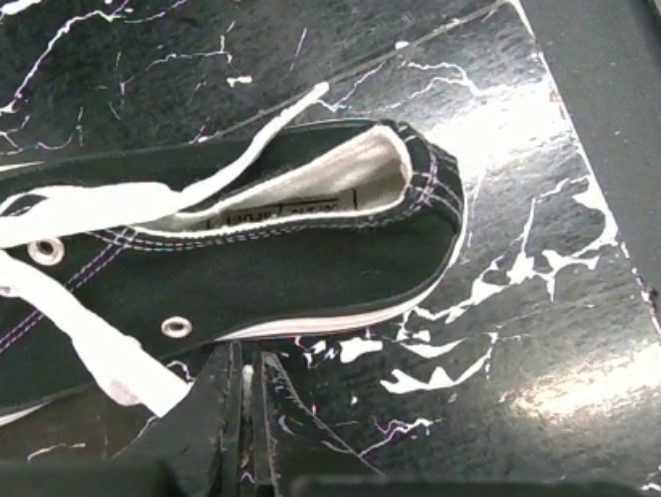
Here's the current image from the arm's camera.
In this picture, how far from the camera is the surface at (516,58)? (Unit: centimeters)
20.7
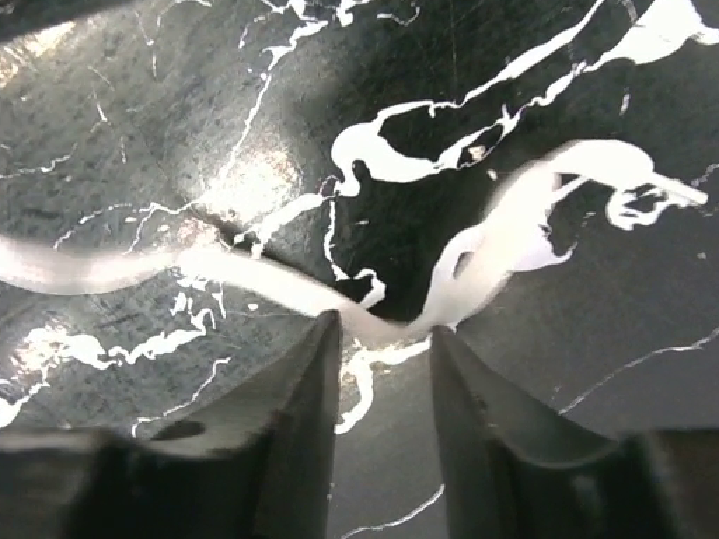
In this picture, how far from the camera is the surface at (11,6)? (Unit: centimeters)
13.0
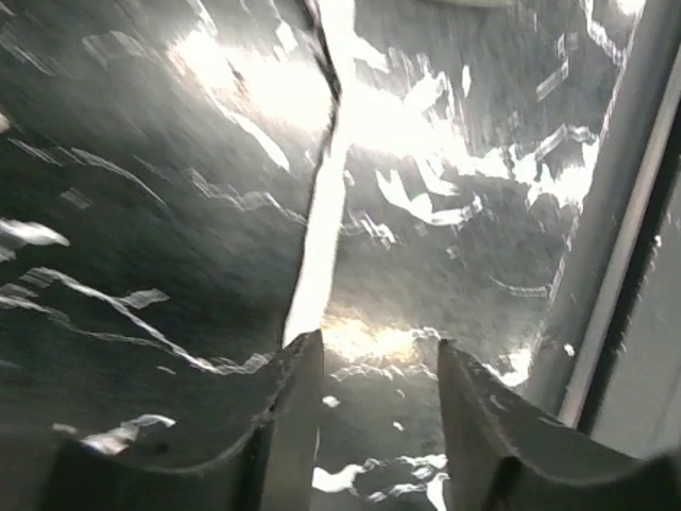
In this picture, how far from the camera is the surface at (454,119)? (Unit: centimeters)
19.2
